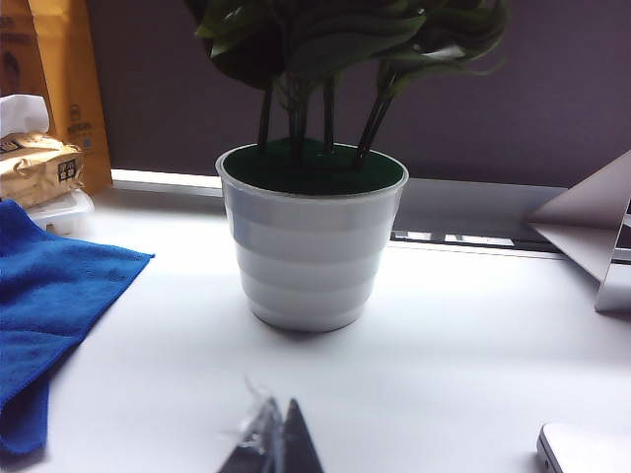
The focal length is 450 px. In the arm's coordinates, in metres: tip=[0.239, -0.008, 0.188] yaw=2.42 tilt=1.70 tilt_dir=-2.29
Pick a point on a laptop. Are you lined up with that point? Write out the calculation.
Laptop: pixel (586, 448)
Where the gripper would land if lowered straight down: below the image
Offset right in the image ≈ 0.168 m
Offset up in the image ≈ 0.129 m
Image right, in the arm's axes = (cos(yaw), sin(yaw)) = (cos(2.42), sin(2.42)) = (-0.751, 0.661)
Image up, in the arm's axes = (-sin(yaw), cos(yaw)) = (-0.661, -0.751)
Move = offset right · image right + offset up · image up = 0.168 · (-0.751, 0.661) + 0.129 · (-0.661, -0.751) = (-0.211, 0.014) m
New position = tip + move = (0.239, -0.008) + (-0.211, 0.014) = (0.028, 0.006) m
Distance to move = √((-0.211)² + 0.014²) = 0.211 m
Lined up (within 0.02 m)? 0.211 ≥ 0.02, so no
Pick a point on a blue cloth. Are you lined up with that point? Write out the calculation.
Blue cloth: pixel (48, 305)
Where the gripper would land if lowered straight down: below the image
Offset right in the image ≈ -0.226 m
Offset up in the image ≈ 0.263 m
Image right, in the arm's axes = (cos(yaw), sin(yaw)) = (cos(2.42), sin(2.42)) = (-0.751, 0.661)
Image up, in the arm's axes = (-sin(yaw), cos(yaw)) = (-0.661, -0.751)
Move = offset right · image right + offset up · image up = -0.226 · (-0.751, 0.661) + 0.263 · (-0.661, -0.751) = (-0.004, -0.347) m
New position = tip + move = (0.239, -0.008) + (-0.004, -0.347) = (0.235, -0.355) m
Distance to move = √((-0.004)² + (-0.347)²) = 0.347 m
Lined up (within 0.02 m)? 0.347 ≥ 0.02, so no
